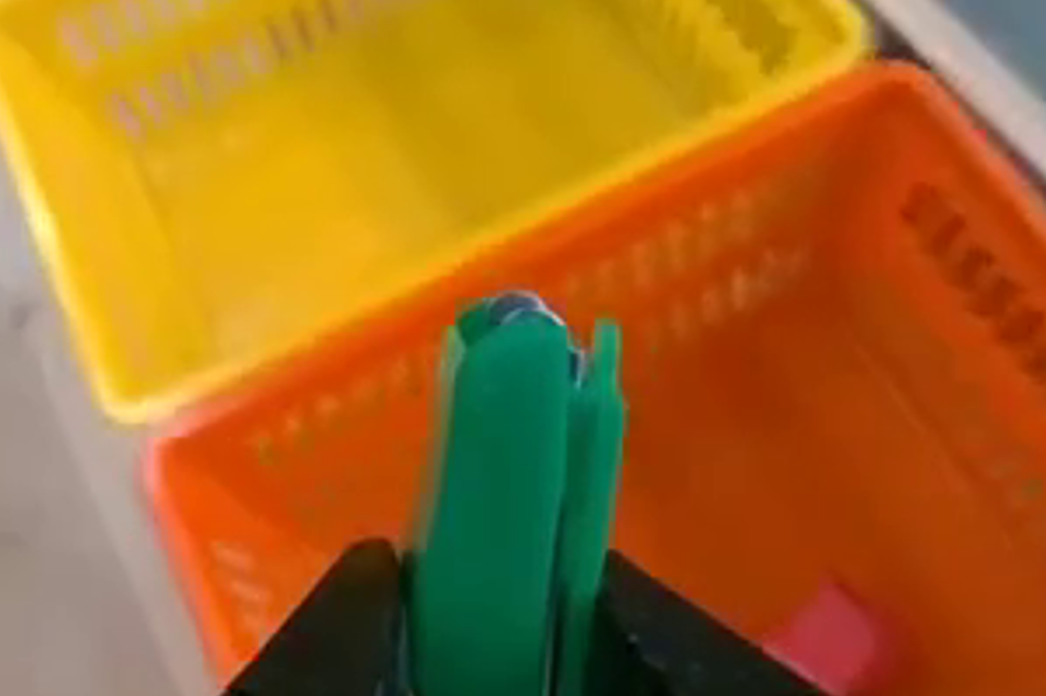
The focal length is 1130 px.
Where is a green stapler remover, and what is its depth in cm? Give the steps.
Position in the image: (509, 515)
Edges: (422, 518), (605, 545)
Size in the image = sqrt((605 - 422)^2 + (545 - 518)^2) = 185 px
True size ≈ 1.5 cm
Depth = focal length * true size / size in the image = 1130 * 1.5 / 185 = 9.2 cm
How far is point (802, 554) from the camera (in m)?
0.222
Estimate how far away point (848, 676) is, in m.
0.194
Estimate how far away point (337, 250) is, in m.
0.267
